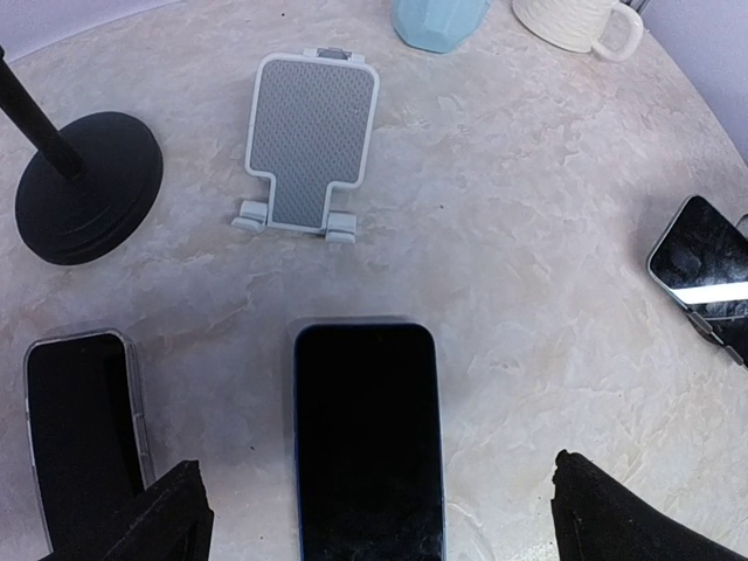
To point right at the white stand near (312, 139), the image-frame shift for the gripper is up.
From the lens, the white stand is about 20.8 centimetres away.
In the photo, the white stand is found to the left of the gripper.
